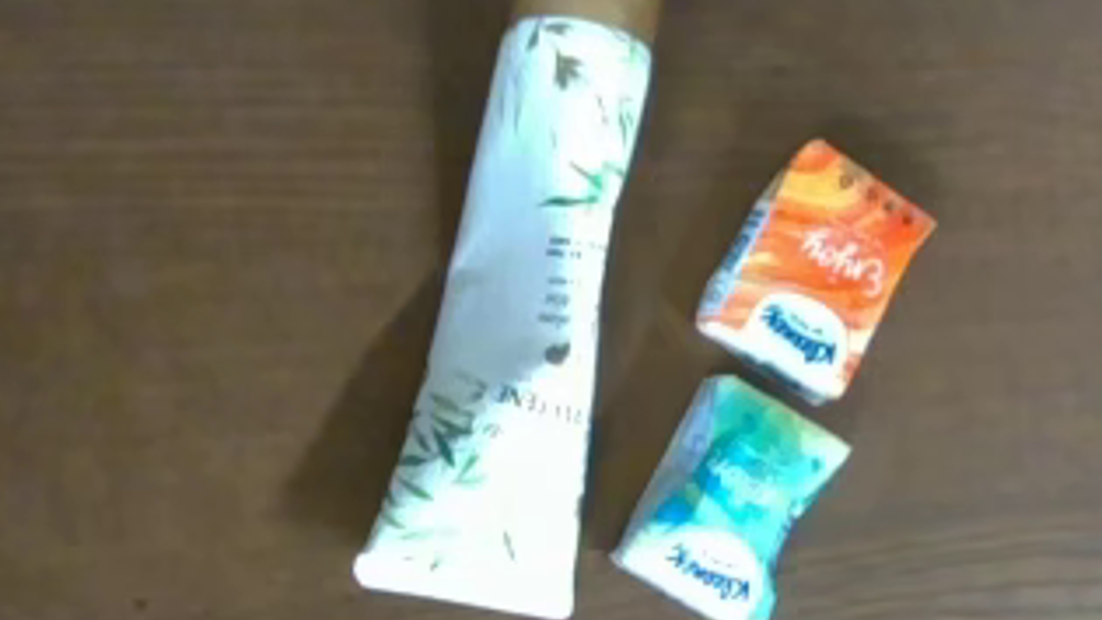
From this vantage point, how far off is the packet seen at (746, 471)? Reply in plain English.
Depth: 365 mm.
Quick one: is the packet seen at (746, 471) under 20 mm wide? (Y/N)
N
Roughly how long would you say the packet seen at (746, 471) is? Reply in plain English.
73 mm or so.
